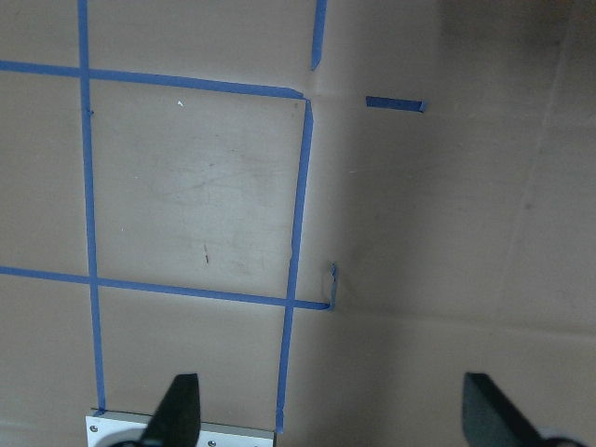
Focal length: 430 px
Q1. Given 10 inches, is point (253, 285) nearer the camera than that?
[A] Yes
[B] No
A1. [B] No

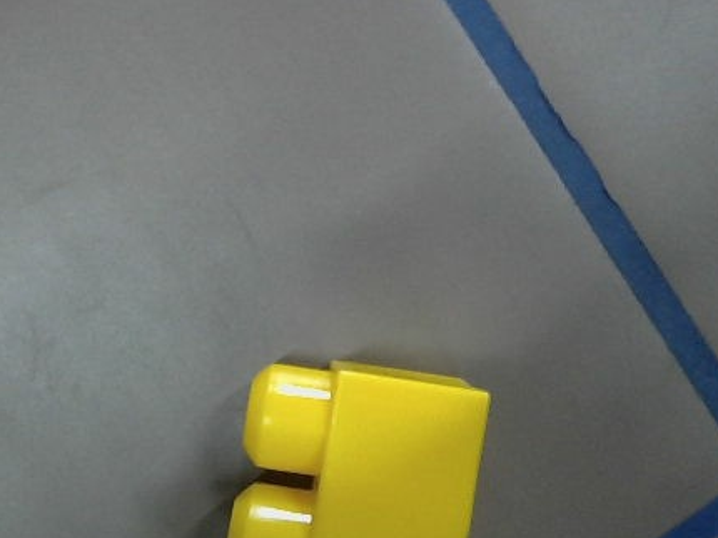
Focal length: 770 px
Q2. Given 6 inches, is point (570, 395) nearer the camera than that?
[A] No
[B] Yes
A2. [A] No

